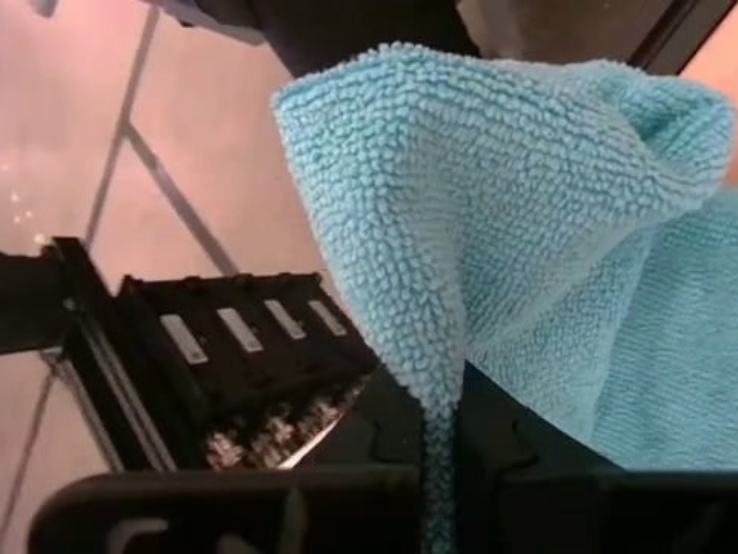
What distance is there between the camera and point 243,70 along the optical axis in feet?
5.073

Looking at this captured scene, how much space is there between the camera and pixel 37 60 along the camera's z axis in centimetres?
260.2

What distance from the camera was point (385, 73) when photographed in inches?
3.18

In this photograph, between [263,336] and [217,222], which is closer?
[263,336]

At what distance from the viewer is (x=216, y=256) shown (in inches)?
68.19

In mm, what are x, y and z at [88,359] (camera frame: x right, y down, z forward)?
(-192, 56, 345)

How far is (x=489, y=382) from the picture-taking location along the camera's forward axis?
0.276 ft

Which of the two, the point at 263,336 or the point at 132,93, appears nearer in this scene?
the point at 263,336

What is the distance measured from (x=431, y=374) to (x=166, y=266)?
6.674 ft

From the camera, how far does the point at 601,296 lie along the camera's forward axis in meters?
0.127

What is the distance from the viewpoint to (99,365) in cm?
33.8

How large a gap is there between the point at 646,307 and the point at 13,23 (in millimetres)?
3594

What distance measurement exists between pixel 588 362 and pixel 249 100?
1.577 metres

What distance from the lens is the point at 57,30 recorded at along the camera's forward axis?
2.420 metres

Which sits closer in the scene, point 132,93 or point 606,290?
point 606,290

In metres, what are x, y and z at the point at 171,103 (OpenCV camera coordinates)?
(-0.713, -0.626, 1.826)

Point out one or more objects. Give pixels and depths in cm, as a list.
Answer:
- soft light-blue microfiber towel (574,277): 11.0 cm

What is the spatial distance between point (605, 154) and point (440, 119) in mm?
34
